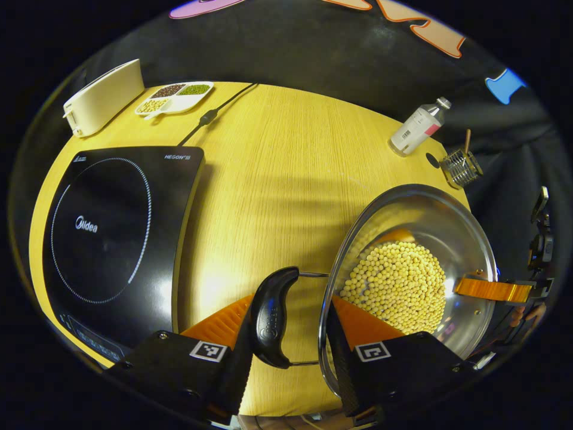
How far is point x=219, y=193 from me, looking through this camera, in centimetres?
23.2
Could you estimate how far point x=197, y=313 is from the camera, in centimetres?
17.0
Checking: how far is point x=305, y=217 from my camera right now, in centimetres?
24.2
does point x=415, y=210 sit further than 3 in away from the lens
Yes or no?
yes
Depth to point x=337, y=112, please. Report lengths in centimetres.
35.3
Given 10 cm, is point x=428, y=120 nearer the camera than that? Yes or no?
no
